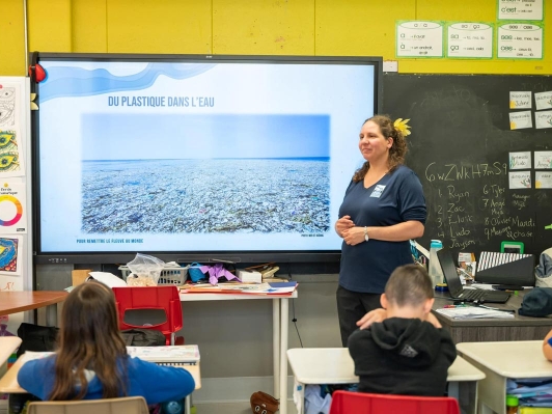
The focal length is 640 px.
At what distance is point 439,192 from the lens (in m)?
4.35

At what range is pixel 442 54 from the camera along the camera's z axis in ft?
14.3

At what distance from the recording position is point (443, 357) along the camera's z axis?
80.5 inches

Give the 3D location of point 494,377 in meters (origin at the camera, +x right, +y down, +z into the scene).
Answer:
(0.78, 0.61, 2.29)

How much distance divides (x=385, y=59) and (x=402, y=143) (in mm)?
1210

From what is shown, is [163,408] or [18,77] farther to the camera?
[18,77]

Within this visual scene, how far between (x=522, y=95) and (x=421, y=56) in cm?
74

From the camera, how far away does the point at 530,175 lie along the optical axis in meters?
4.41

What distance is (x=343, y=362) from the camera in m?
2.33

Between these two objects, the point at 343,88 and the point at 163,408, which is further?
the point at 343,88

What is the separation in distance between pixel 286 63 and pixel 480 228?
1734mm

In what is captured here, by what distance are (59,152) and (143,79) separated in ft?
2.27

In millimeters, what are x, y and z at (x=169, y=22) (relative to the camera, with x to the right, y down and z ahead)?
(-697, -1210, 4167)

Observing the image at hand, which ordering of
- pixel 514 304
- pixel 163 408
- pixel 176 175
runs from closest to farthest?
pixel 163 408, pixel 514 304, pixel 176 175

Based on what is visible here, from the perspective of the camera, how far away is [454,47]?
437 cm

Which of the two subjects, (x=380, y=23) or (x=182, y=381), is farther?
(x=380, y=23)

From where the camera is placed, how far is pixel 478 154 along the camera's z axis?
4356mm

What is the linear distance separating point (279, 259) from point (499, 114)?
5.92ft

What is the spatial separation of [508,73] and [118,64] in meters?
2.61

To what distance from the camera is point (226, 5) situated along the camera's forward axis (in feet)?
13.7

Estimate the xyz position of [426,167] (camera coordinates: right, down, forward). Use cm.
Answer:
(102, -27, 433)

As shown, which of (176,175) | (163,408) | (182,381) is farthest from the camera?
(176,175)

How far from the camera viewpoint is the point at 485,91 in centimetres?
436
